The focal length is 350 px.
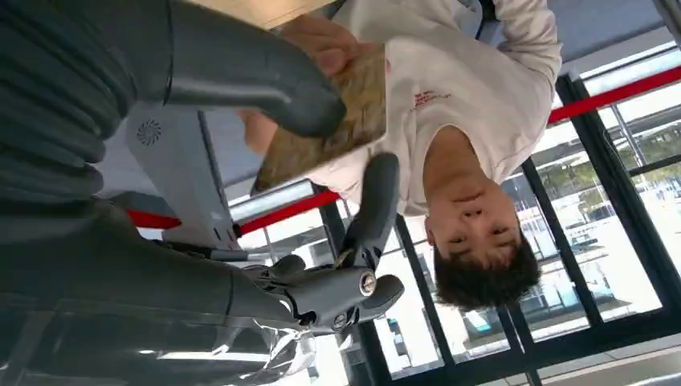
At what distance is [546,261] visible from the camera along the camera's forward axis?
10.126ft

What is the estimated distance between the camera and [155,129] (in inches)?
48.90

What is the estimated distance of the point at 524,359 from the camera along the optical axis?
9.728 feet

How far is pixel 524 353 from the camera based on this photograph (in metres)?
2.98

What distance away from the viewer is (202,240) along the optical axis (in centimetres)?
119.9

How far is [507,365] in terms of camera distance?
2.99 m

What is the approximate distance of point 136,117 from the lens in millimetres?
1264

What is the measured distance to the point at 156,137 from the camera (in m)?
1.23
